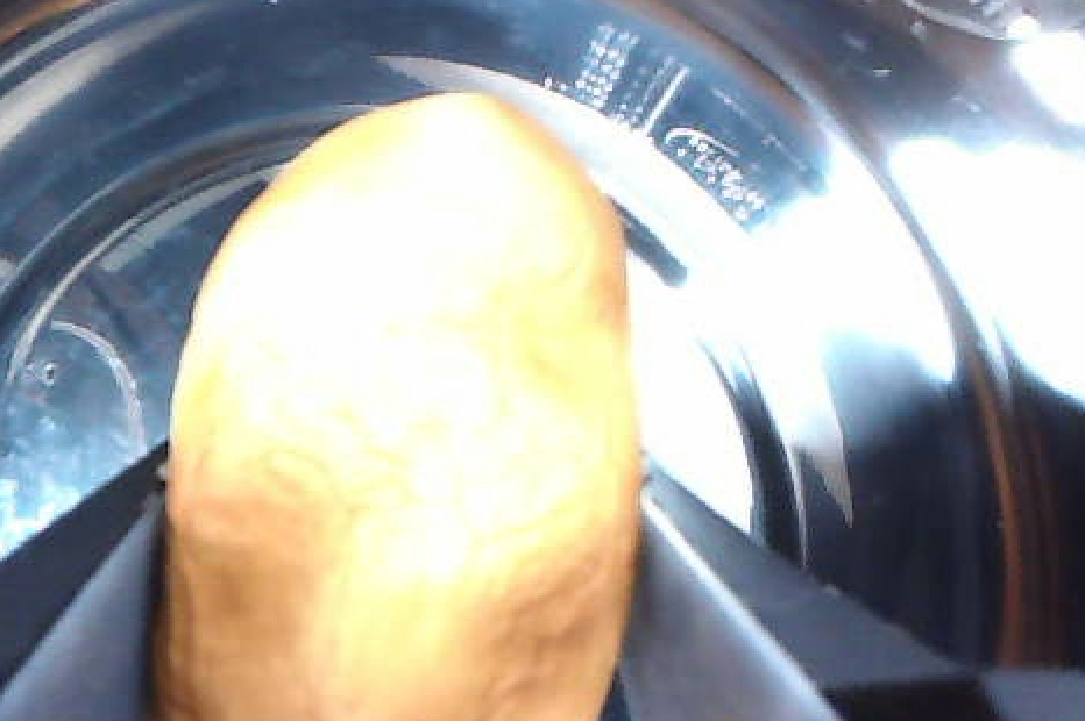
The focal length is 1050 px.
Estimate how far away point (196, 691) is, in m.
0.09
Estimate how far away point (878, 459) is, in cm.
15.2
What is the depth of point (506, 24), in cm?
15.6
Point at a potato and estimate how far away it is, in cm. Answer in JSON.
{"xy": [401, 489], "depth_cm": 8.9}
